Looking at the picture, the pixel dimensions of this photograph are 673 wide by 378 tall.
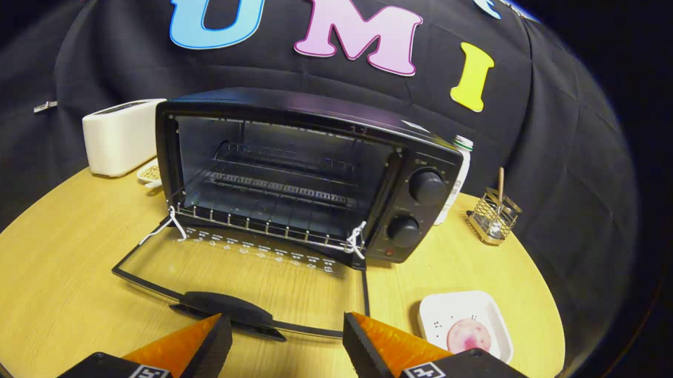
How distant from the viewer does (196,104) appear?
0.199m

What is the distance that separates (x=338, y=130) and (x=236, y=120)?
0.318 feet

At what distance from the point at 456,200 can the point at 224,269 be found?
2.027 feet

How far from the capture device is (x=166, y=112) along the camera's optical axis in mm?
198

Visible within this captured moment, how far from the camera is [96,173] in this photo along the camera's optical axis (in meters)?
0.329

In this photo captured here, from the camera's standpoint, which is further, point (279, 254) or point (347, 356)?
point (279, 254)

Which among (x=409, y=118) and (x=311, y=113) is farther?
(x=409, y=118)

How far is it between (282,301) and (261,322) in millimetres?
61

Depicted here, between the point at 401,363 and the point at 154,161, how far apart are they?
56.1cm

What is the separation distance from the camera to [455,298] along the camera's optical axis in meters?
0.275

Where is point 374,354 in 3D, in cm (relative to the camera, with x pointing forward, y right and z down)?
(8.4, 2.2, 8.4)

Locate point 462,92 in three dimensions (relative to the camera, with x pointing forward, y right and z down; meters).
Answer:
(0.681, 0.445, -0.387)

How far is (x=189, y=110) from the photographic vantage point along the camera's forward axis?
0.201 metres

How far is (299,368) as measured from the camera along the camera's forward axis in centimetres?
15.4

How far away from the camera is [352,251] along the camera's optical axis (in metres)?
0.271

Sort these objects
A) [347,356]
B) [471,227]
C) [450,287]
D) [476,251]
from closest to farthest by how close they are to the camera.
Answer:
[347,356] < [450,287] < [476,251] < [471,227]

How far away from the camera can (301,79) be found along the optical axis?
2.015 feet

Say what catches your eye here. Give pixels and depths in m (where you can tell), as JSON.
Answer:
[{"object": "white square plate", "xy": [439, 309], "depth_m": 0.254}, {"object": "wooden table", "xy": [55, 291]}]
